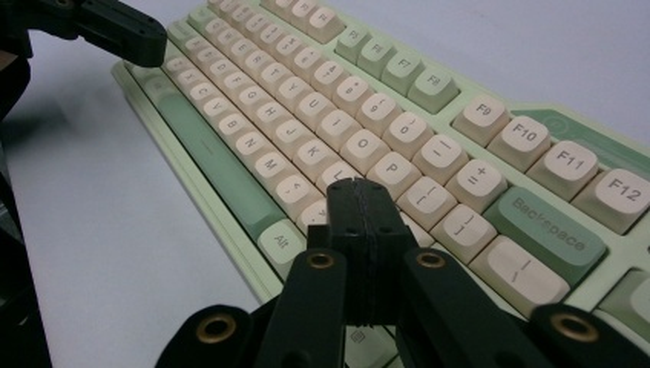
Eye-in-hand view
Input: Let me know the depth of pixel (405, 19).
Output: About 24.8 cm
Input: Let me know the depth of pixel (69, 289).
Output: About 17.4 cm
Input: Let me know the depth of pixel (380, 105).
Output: About 15.9 cm
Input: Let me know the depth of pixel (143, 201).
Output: About 19.7 cm
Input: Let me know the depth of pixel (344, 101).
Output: About 16.9 cm
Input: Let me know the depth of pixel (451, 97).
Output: About 15.9 cm
